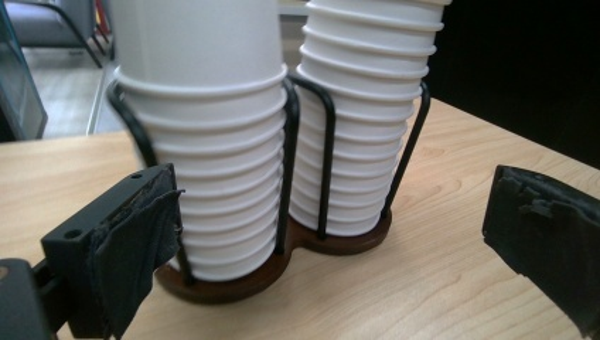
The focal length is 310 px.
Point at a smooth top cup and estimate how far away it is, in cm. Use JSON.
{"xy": [203, 44], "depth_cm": 12.6}
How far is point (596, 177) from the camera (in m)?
0.391
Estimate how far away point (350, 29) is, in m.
0.171
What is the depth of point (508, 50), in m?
1.067
